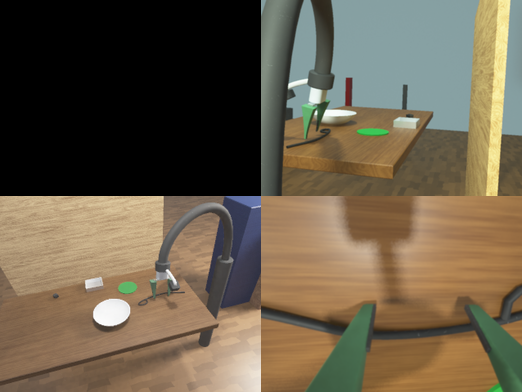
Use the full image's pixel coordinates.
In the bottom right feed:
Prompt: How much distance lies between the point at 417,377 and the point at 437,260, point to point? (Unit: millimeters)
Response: 118

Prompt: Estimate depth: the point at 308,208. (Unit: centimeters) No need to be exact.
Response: 9

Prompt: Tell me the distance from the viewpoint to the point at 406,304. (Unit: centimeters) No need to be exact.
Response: 12

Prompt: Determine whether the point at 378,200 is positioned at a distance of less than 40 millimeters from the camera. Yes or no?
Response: No

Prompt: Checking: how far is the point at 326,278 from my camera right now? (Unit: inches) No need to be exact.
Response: 4

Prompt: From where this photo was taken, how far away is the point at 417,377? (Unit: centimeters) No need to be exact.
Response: 16

